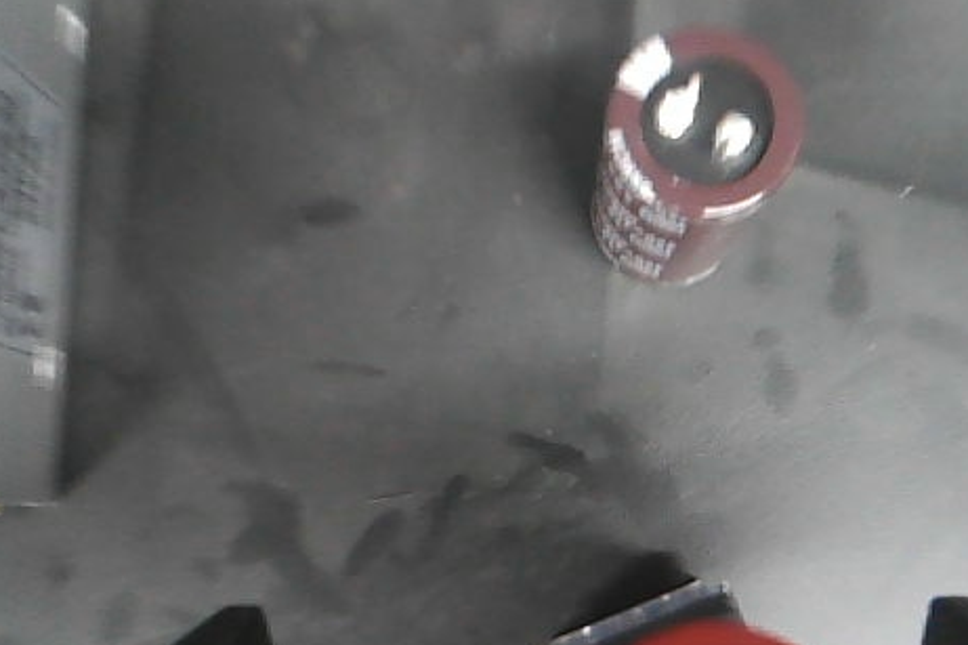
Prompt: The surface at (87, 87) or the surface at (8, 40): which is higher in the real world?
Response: surface at (8, 40)

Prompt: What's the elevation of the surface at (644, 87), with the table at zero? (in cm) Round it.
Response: 5

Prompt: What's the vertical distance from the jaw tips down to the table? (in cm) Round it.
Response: 8

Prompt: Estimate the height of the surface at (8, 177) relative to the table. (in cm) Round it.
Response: 2

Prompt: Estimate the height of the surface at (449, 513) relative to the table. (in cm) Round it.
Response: 0

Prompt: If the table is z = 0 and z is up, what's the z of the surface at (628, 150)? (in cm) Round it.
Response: 5

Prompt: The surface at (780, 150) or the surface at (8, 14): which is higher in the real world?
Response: surface at (780, 150)

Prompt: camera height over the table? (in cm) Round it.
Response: 21

